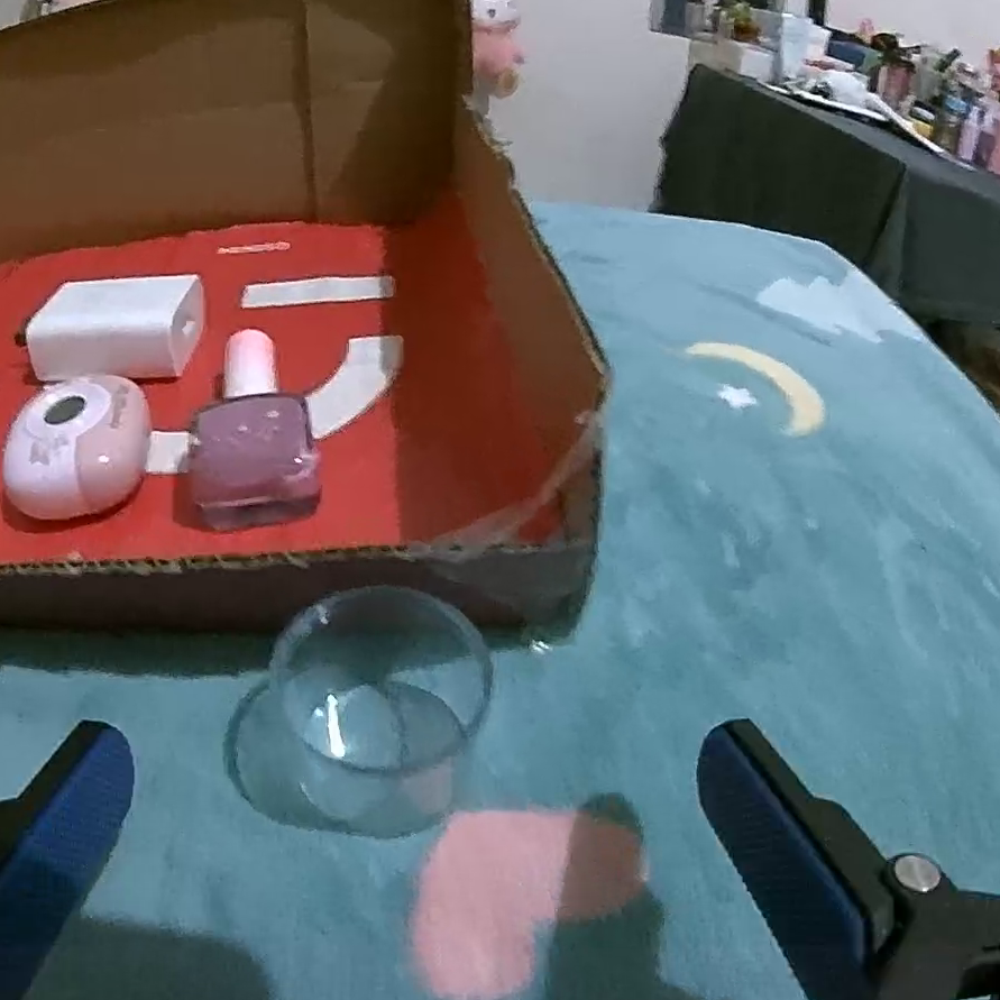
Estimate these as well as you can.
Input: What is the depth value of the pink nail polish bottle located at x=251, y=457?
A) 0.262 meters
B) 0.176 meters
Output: B) 0.176 meters
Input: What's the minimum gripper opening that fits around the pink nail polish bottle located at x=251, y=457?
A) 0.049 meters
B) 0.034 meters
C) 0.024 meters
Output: B) 0.034 meters
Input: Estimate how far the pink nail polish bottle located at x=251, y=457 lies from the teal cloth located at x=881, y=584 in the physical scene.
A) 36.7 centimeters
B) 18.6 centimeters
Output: B) 18.6 centimeters
